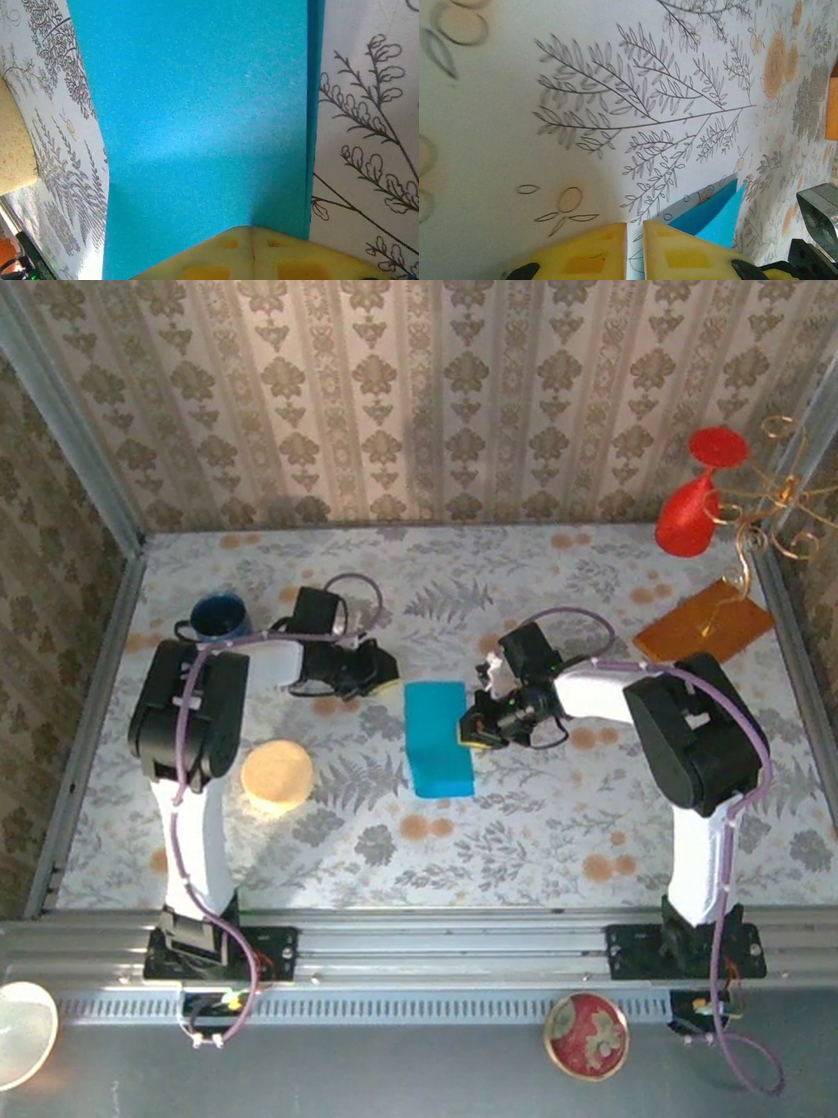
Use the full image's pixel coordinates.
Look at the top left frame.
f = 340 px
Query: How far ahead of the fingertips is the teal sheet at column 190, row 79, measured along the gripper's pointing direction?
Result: 0.9 cm
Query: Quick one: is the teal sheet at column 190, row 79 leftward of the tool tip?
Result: yes
